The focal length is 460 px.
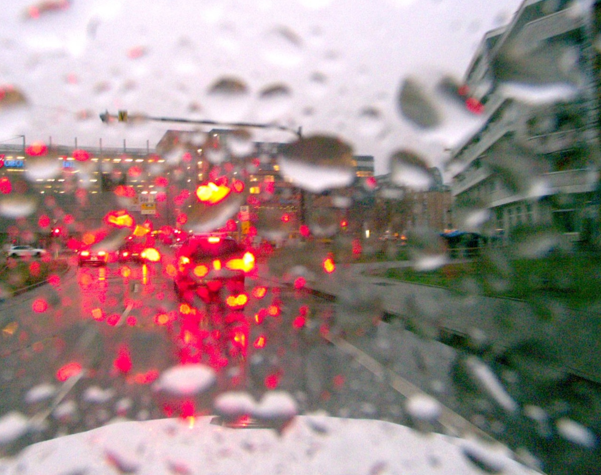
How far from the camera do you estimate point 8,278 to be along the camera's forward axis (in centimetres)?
1899

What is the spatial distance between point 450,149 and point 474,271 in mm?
63590

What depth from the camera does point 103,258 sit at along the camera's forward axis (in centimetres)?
3188

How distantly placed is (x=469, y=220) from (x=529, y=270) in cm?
5355

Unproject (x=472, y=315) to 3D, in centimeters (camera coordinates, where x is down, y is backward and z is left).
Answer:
(136, -851, -293)

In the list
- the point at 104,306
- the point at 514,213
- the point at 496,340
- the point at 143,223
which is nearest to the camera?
the point at 496,340

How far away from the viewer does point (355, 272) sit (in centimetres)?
1825

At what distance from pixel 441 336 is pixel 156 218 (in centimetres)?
4797

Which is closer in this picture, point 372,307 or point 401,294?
point 372,307

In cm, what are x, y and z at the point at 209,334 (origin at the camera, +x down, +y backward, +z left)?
(249, -1165, 242)

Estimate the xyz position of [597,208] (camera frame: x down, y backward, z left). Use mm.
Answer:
(-1862, -32789, -19013)

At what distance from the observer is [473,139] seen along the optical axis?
58554 millimetres

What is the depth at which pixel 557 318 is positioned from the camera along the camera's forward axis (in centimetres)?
793

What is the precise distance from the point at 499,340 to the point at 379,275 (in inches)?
382

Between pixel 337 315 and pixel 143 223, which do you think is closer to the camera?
pixel 337 315

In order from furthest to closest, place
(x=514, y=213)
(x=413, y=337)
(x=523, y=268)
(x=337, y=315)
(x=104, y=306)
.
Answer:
(x=514, y=213) > (x=523, y=268) > (x=104, y=306) > (x=337, y=315) > (x=413, y=337)

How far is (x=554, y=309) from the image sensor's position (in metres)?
8.72

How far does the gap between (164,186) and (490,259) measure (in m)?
39.3

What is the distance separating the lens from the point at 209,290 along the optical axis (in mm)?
11815

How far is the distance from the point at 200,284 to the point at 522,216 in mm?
38017

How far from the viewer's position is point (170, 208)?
170ft

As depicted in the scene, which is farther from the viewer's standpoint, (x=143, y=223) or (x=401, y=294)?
(x=143, y=223)

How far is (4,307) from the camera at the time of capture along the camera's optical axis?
400 inches
